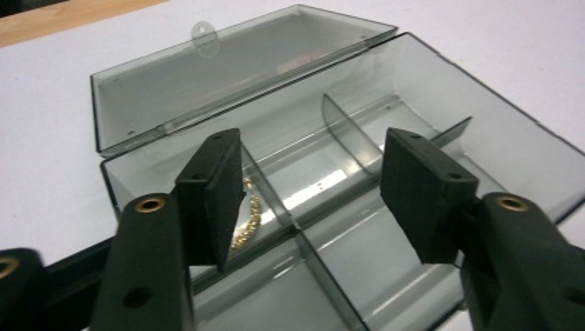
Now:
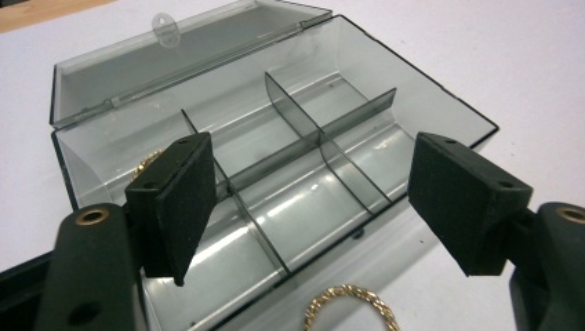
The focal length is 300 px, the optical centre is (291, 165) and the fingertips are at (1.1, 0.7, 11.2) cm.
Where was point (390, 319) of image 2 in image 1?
out of view
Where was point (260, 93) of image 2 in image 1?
[313, 114]
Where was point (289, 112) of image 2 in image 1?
[346, 136]
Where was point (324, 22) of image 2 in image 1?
[391, 40]
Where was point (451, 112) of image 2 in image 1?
[542, 147]
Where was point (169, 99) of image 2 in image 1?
[223, 124]
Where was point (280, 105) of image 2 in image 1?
[337, 129]
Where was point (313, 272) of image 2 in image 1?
out of view
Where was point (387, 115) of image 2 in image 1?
[454, 144]
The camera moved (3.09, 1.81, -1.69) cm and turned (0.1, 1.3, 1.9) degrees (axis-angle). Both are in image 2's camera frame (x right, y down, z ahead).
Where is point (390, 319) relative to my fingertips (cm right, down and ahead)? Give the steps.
Match in image 1: out of view, so can't triangulate
Estimated depth: about 13.7 cm
Right of the camera = (x - centre x) * depth / focal length = (390 - 291) * 13.7 / 300 = 4.5 cm
Down from the camera = (y - centre y) * depth / focal length = (319 - 165) * 13.7 / 300 = 7.0 cm
Offset = (right, down, depth) - fingertips = (4.5, 7.0, 13.7) - (1.1, 0.7, 11.2) = (3.4, 6.3, 2.5) cm
Between the fingers? no
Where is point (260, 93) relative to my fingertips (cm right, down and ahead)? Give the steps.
Match in image 1: (313, 114)
Lens distortion: small
Without the rotation = (313, 114) rotated by (-0.1, -1.3, -1.9) degrees = (304, 114)
Parallax in x = 304 - 260 = 44 px
Pixels from centre = 304 - 291 = 13 px
Depth = (focal length * move right - pixels from centre * move ahead) / parallax = (300 * 3.09 - 13 * (-1.69)) / 44 = (927 - (-21.97)) / 44 = 948.97 / 44 = 21.6 cm
Right of the camera = (x - centre x) * depth / focal length = (260 - 291) * 21.6 / 300 = -2.2 cm
Down from the camera = (y - centre y) * depth / focal length = (93 - 165) * 21.6 / 300 = -5.2 cm
Offset = (right, down, depth) - fingertips = (-2.2, -5.2, 21.6) - (1.1, 0.7, 11.2) = (-3.3, -5.9, 10.4) cm
Between the fingers? no
